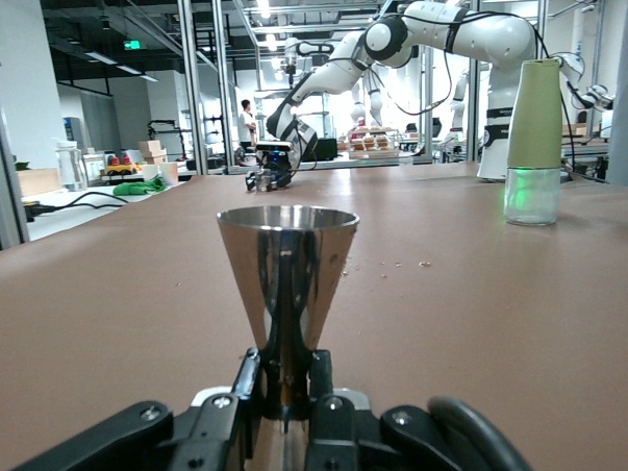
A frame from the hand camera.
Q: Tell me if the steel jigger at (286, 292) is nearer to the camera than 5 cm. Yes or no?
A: no
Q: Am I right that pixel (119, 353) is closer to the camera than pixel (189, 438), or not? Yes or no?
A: no
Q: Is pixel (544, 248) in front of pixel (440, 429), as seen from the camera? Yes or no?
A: no
